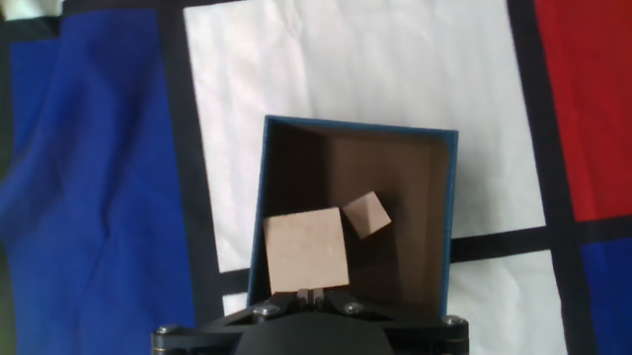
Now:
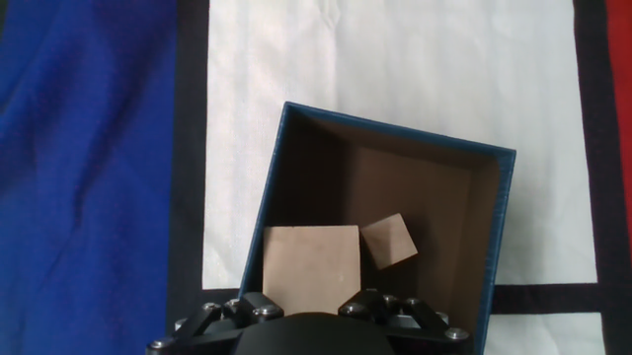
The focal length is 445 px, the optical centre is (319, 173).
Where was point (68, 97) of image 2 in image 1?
[80, 129]
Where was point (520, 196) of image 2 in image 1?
[474, 162]
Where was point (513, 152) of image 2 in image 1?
[456, 133]
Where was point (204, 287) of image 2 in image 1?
[221, 271]
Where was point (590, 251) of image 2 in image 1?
[536, 200]
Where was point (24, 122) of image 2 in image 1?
[46, 156]
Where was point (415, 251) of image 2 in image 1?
[389, 220]
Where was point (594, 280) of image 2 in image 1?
[543, 224]
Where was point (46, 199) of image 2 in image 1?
[77, 218]
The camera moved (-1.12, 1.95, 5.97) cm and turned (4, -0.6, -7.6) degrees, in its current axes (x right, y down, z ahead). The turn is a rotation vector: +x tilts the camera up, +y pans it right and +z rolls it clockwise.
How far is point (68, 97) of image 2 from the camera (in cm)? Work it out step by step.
Match in image 1: (80, 129)
Lens distortion: small
Without the rotation = (80, 129) rotated by (-4, 0.6, 7.6) degrees = (93, 130)
Disparity in y = 130 - 97 = 33 px
Pixels from centre = 130 - 173 = -43 px
Depth = (focal length * move down - pixels from centre * move ahead) / disparity = (445 * 1.95 - (-43) * 5.97) / 33 = (867.75 - (-256.71)) / 33 = 1124.46 / 33 = 34.1 cm
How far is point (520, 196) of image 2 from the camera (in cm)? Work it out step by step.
Match in image 1: (474, 162)
Lens distortion: small
Without the rotation = (474, 162) rotated by (-4, 0.6, 7.6) degrees = (478, 214)
Disparity in x = 478 - 520 = -42 px
Pixels from centre = 478 - 319 = 159 px
Depth = (focal length * move right - pixels from centre * move ahead) / disparity = (445 * (-1.12) - 159 * 5.97) / (-42) = (-498.4 - 949.23) / (-42) = -1447.63 / (-42) = 34.5 cm
